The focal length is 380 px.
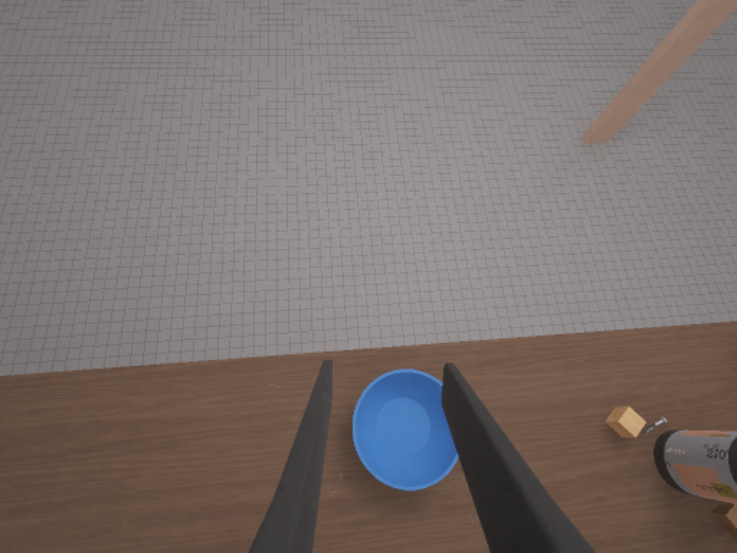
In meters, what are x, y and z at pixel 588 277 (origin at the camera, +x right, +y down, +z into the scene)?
(0.743, 0.002, 1.295)

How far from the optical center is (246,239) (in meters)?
1.254

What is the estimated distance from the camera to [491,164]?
4.700ft

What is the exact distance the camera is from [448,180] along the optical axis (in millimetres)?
1394

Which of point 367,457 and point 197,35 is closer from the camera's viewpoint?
point 367,457

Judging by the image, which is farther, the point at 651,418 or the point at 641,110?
the point at 641,110

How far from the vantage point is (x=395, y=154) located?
141.8 centimetres

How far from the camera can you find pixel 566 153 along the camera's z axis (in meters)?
1.478

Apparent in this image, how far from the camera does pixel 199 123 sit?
1.406 meters

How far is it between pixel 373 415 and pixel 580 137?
5.066 ft

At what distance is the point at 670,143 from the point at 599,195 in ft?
1.436

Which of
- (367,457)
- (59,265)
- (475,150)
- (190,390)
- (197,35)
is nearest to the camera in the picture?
(367,457)

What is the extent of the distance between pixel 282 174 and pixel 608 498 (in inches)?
49.14

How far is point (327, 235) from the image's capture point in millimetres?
1281

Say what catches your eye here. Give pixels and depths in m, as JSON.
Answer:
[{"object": "block", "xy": [625, 422], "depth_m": 0.417}, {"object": "bowl", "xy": [403, 431], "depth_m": 0.416}]

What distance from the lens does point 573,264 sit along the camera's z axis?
1308 millimetres

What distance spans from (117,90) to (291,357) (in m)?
1.530

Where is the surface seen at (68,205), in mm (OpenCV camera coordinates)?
(-983, -233, 1253)
